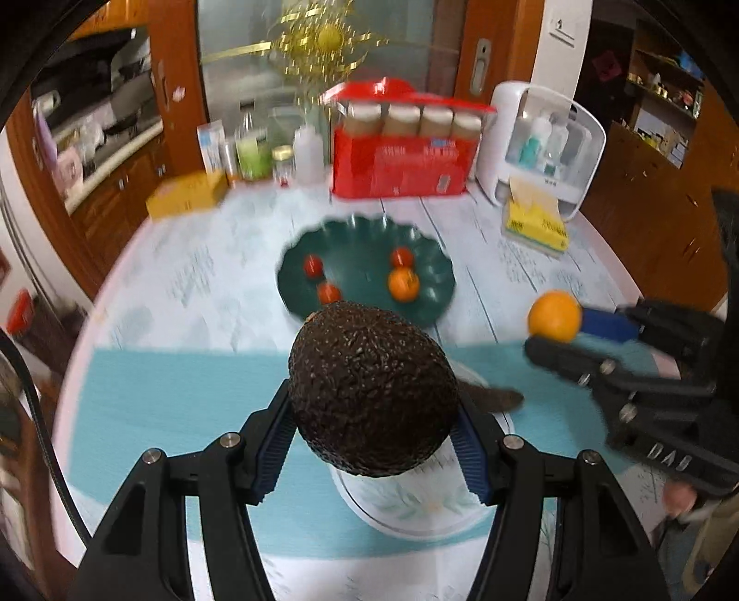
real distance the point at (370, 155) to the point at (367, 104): 9.2 cm
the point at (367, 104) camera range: 37.3 cm
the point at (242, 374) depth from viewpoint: 30.0 cm
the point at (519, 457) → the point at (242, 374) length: 30.2 cm
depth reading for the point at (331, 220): 43.6 cm
